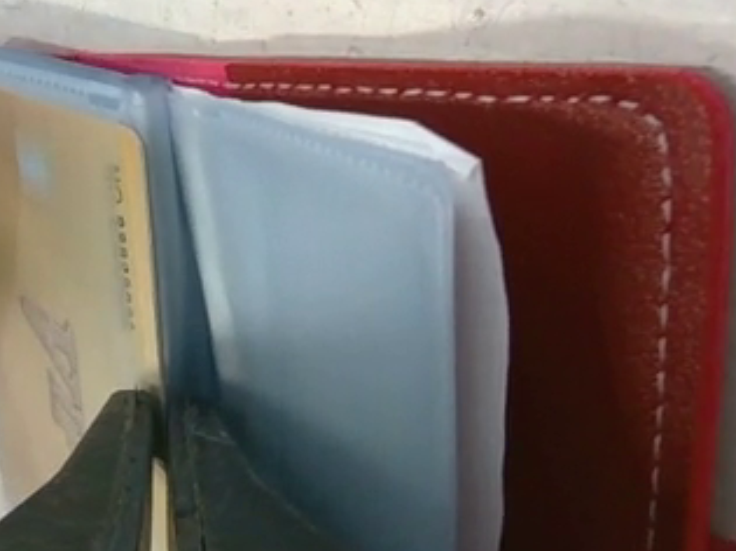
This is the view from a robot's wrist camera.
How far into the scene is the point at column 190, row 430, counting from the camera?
approx. 122 mm
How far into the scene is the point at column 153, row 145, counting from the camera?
approx. 127 mm
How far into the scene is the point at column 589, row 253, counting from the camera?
approx. 95 mm
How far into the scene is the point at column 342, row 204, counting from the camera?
approx. 106 mm
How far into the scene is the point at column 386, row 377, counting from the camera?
approx. 107 mm
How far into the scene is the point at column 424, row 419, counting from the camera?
approx. 105 mm
